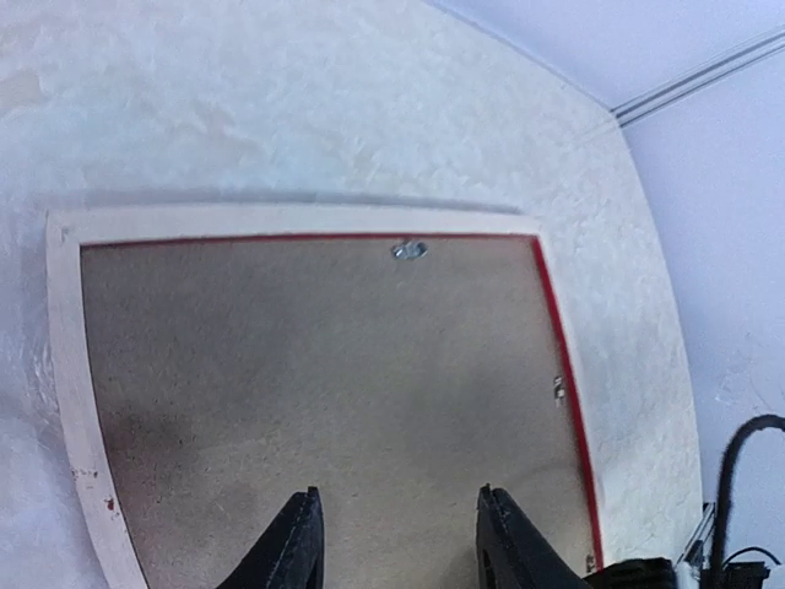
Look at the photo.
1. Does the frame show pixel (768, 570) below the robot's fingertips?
Yes.
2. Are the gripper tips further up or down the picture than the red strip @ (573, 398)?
Down.
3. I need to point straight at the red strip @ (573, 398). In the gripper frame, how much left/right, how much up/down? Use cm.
Right: 14.0 cm / down: 12.2 cm.
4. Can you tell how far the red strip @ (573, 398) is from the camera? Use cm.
About 31.3 cm.
